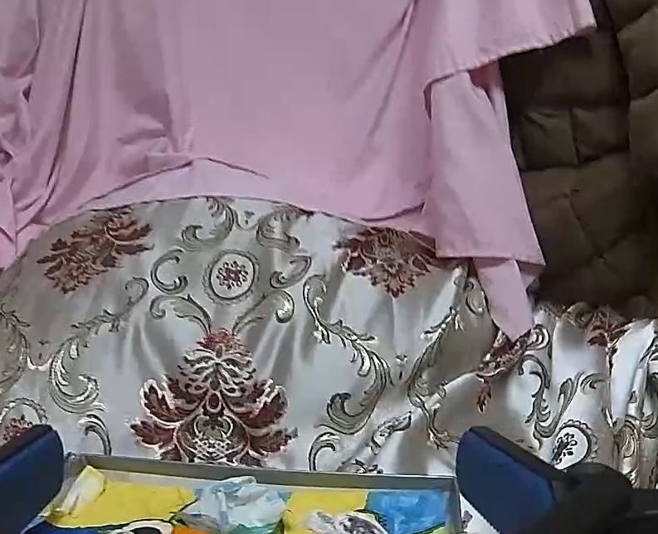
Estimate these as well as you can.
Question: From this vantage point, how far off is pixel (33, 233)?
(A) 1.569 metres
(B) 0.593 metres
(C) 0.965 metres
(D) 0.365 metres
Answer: (C) 0.965 metres

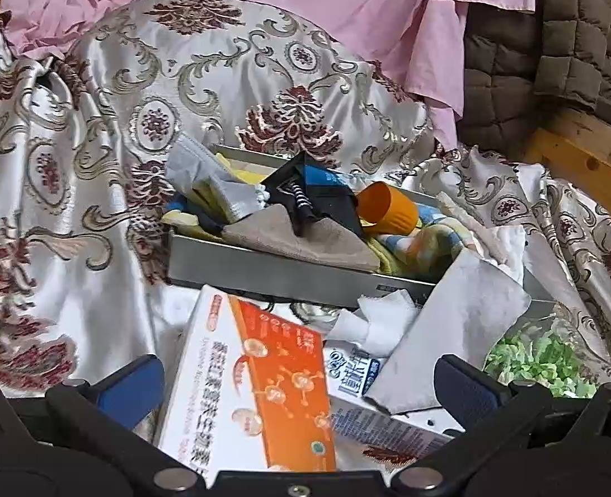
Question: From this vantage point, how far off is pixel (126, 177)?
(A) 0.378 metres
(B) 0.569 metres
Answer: (A) 0.378 metres

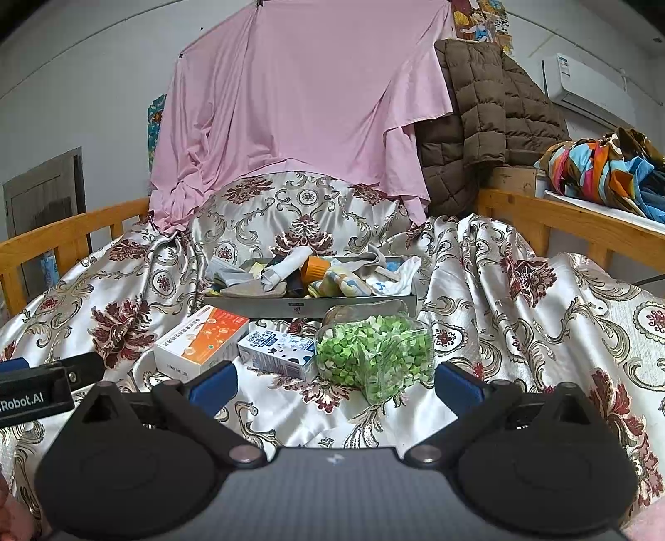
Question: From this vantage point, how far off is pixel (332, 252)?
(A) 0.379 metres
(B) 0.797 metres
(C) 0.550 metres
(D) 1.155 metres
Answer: (B) 0.797 metres

